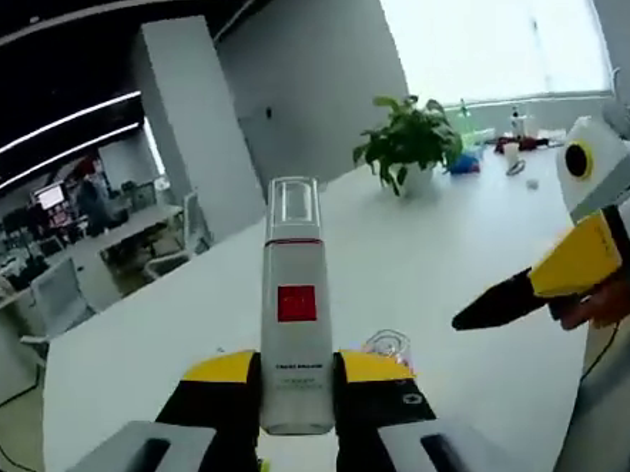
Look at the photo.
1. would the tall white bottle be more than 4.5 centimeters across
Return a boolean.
False
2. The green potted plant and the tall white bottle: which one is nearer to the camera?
The tall white bottle
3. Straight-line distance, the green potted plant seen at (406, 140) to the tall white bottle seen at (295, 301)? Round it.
Approx. 92 centimeters
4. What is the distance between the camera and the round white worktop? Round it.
Approx. 61 centimeters
